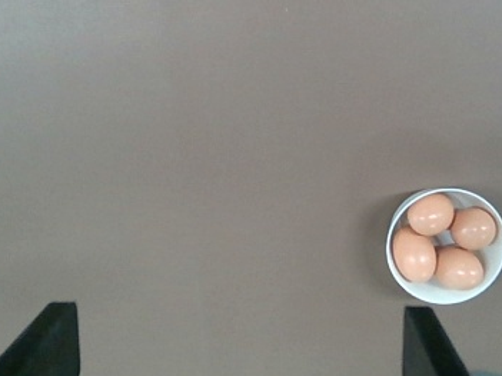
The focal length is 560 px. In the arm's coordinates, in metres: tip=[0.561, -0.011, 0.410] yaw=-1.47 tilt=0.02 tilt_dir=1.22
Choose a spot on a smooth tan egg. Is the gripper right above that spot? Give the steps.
Smooth tan egg: pixel (414, 250)
Going straight down, the gripper lands at: (276, 132)
Offset right in the picture ≈ 0.134 m
Offset up in the picture ≈ -0.113 m
Picture right, in the arm's axes = (cos(yaw), sin(yaw)) = (cos(-1.47), sin(-1.47)) = (0.101, -0.995)
Picture up, in the arm's axes = (-sin(yaw), cos(yaw)) = (0.995, 0.101)
Move = offset right · picture right + offset up · picture up = 0.134 · (0.101, -0.995) + (-0.113) · (0.995, 0.101) = (-0.099, -0.145) m
Target = tip + move = (0.561, -0.011) + (-0.099, -0.145) = (0.462, -0.156) m
Distance to move = √((-0.099)² + (-0.145)²) = 0.176 m
Lined up (within 0.02 m)? 0.176 ≥ 0.02, so no
